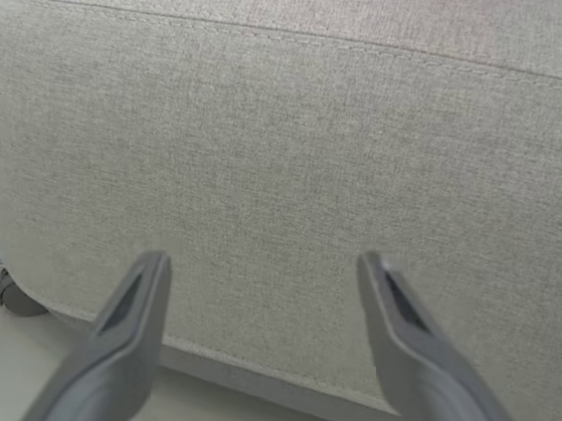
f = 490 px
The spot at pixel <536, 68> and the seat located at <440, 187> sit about 6 cm from each other.
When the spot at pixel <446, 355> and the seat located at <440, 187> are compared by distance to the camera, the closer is the spot at pixel <446, 355>.
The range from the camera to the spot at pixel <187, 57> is 25 cm.
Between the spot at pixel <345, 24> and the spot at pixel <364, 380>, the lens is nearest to the spot at pixel <345, 24>.
